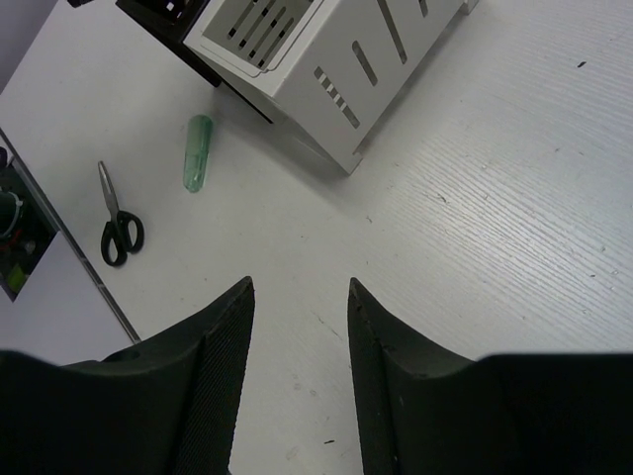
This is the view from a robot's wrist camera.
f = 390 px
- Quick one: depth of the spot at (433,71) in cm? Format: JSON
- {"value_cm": 33.0}
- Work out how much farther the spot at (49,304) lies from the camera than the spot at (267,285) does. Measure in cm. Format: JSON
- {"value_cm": 13.3}
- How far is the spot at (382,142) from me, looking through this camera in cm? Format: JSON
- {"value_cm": 33.7}
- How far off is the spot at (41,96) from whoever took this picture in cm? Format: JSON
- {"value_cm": 61.9}
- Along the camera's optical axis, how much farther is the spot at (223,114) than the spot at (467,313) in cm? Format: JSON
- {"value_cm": 15.0}
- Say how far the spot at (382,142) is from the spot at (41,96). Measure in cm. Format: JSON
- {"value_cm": 59.6}
